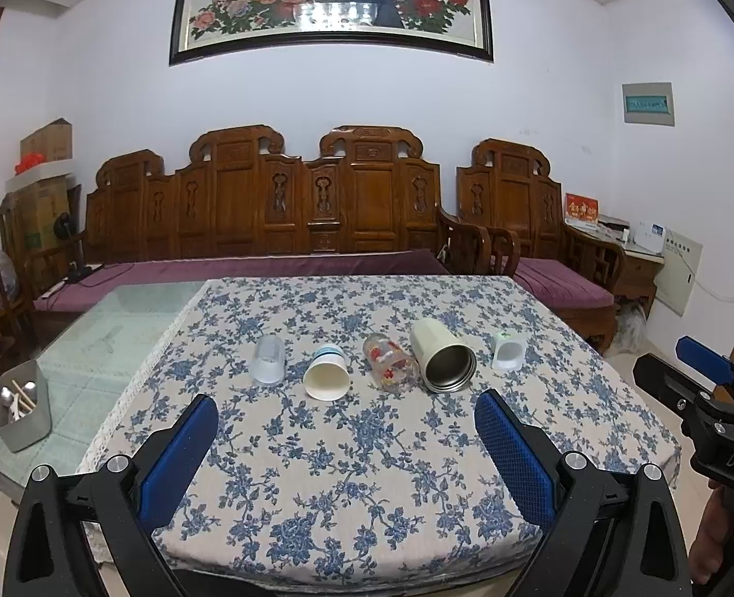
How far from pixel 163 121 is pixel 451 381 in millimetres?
1876

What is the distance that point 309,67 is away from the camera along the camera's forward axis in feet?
4.313

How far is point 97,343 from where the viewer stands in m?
0.562

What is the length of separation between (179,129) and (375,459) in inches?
71.45

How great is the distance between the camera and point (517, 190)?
62.79 inches

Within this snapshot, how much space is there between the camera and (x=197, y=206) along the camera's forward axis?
1.459 metres

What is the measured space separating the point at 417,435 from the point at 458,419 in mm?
73

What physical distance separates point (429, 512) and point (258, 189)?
1551 millimetres

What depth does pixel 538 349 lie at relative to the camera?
62.4cm

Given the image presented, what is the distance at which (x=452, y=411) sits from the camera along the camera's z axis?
0.466 meters

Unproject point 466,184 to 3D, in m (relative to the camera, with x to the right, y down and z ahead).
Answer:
(0.540, -0.610, 1.582)

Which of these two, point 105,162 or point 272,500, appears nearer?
point 272,500

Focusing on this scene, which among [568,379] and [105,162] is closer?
[568,379]

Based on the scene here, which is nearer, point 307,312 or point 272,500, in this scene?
point 272,500

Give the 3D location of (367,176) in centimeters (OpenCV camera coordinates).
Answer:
(0.8, -61.4, 152.6)

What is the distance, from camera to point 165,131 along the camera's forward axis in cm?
134.0

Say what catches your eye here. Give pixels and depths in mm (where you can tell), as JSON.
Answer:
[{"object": "cream steel tumbler", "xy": [442, 355]}, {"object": "grey utensil holder", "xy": [23, 414]}, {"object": "small frosted cup", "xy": [508, 351], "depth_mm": 552}, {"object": "white paper cup", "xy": [325, 372], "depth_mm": 469}, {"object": "frosted clear cup", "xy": [269, 361]}, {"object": "floral tablecloth", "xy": [348, 460], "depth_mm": 375}]

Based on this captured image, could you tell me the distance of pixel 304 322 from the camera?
0.700 metres
